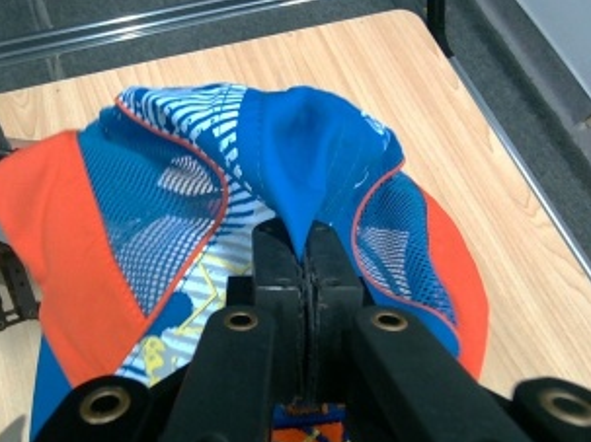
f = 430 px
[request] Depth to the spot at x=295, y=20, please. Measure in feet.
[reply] 4.5 ft
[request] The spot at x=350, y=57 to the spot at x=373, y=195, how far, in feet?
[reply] 1.3 ft
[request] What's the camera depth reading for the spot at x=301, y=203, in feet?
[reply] 0.3 ft
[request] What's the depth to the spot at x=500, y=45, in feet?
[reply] 4.8 ft
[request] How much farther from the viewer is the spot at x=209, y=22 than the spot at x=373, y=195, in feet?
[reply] 3.8 ft
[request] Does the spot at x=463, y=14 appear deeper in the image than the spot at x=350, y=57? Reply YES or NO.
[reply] YES
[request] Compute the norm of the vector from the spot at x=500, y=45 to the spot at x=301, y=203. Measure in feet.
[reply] 5.3 ft
